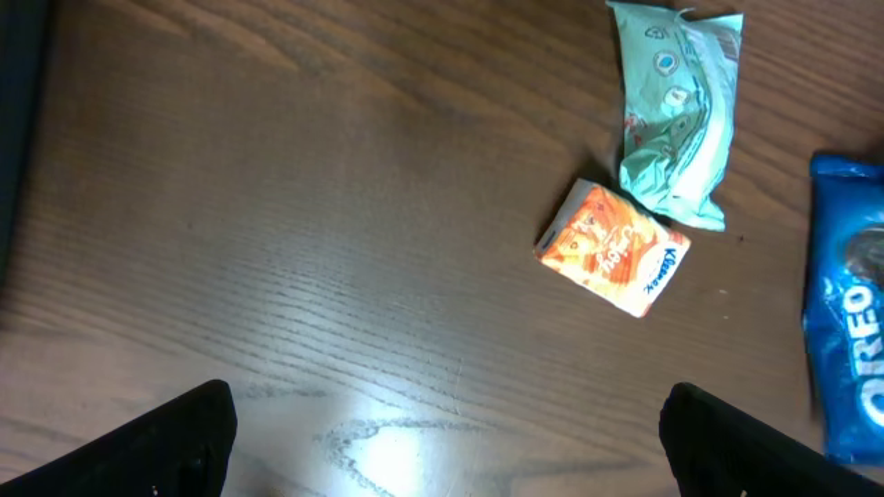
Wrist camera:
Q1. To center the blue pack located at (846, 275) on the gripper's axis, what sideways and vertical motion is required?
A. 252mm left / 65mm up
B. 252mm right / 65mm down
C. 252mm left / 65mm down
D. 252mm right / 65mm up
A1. B.

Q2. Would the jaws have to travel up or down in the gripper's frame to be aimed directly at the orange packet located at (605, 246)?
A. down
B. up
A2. A.

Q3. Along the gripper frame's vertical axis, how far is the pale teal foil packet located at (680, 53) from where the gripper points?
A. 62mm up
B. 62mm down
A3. A.

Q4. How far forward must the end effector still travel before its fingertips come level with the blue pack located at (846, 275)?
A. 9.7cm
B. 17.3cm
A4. B.

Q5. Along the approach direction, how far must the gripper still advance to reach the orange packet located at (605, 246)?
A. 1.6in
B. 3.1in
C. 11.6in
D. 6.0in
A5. D.

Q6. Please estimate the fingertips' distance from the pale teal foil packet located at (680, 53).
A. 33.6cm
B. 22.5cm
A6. B.

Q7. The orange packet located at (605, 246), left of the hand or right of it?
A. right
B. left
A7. A.

